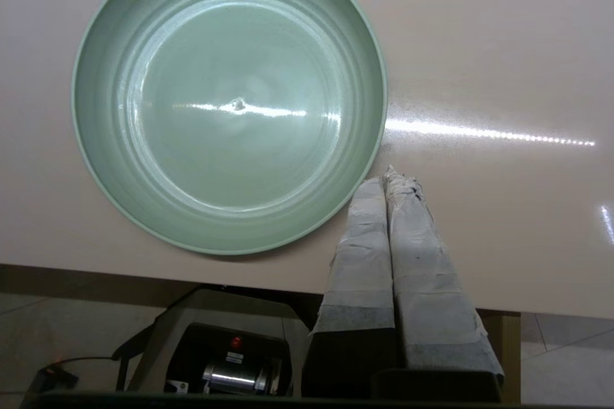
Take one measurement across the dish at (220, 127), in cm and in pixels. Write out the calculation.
Real size ≈ 19.6 cm
Edges: (74, 127), (384, 127)
Apparent size = 384 - 74 = 310 px
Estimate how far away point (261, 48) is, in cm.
26.8
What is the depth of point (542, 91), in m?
0.27
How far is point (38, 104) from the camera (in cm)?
26.2
